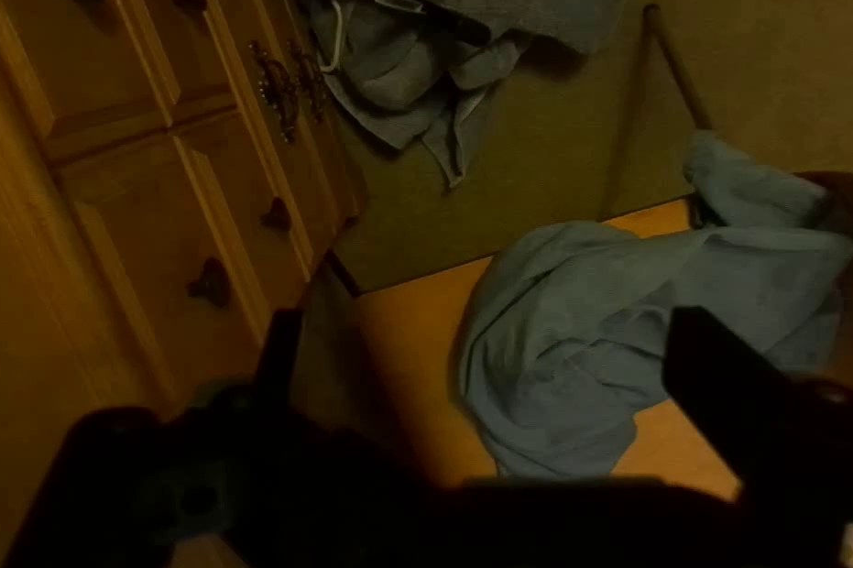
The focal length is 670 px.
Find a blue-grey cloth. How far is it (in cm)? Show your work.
Pixel: (581, 347)
Edges: (470, 419), (825, 214)
Size in pixels = sqrt((825 - 470)**2 + (419 - 214)**2) = 410 px
Physical size ~ 34.1 cm
Depth = focal length * physical size / size in pixels = 670 * 34.1 / 410 = 55.7 cm
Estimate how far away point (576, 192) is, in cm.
100.3
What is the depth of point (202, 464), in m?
0.112
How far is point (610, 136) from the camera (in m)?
0.973
